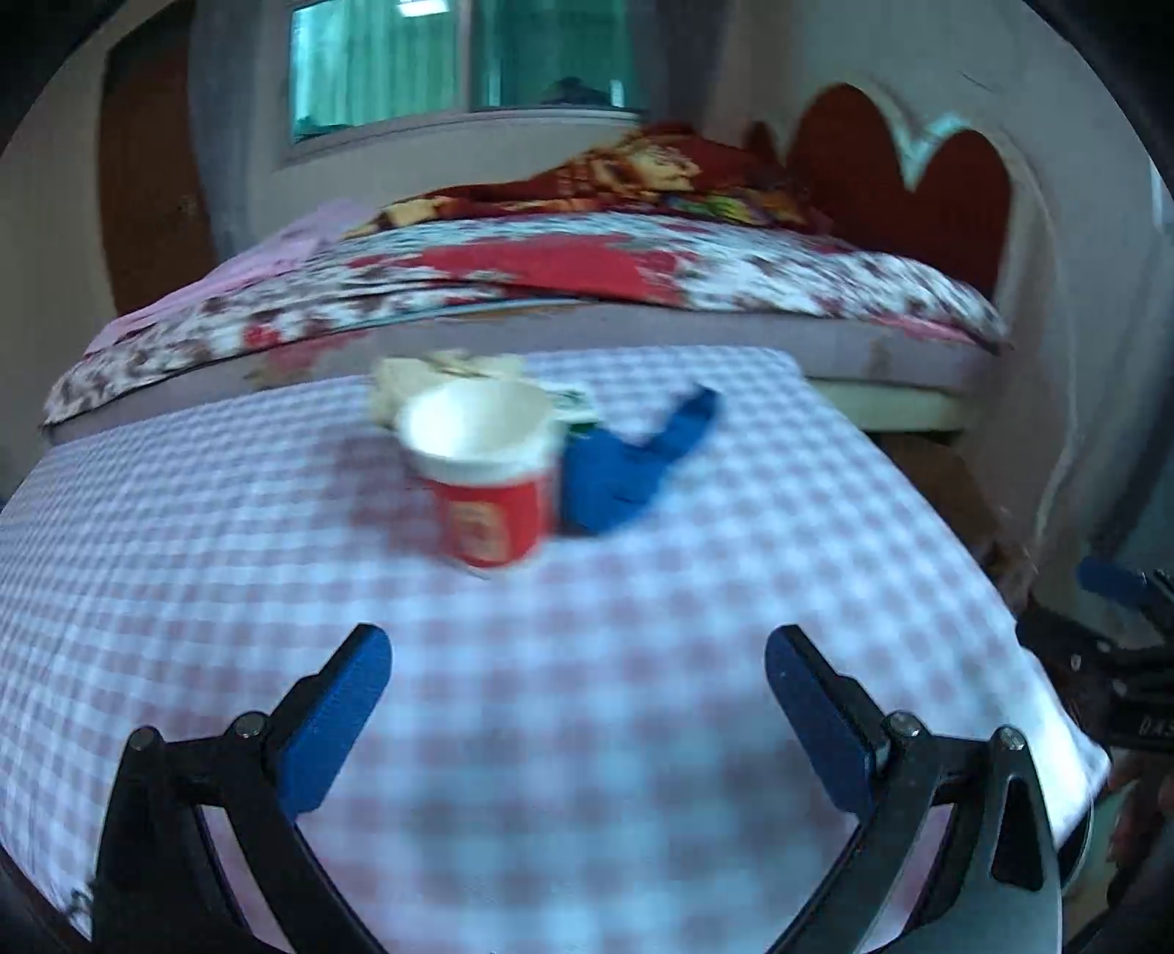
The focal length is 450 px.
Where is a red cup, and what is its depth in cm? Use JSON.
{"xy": [495, 472], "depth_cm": 17.1}
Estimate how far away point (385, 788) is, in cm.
13.7
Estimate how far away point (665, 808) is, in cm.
13.3
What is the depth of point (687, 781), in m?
0.140
